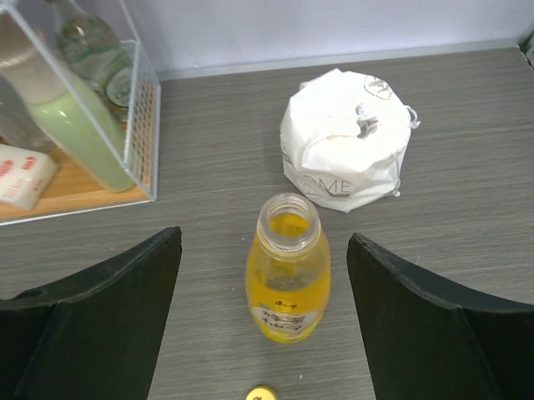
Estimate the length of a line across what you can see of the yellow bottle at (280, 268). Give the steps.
True size ≈ 5.2 cm
Endpoints: (246, 268), (329, 268)
Apparent size = 329 - 246 = 83 px
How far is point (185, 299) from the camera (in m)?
0.348
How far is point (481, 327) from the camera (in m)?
0.055
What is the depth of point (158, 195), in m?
0.406
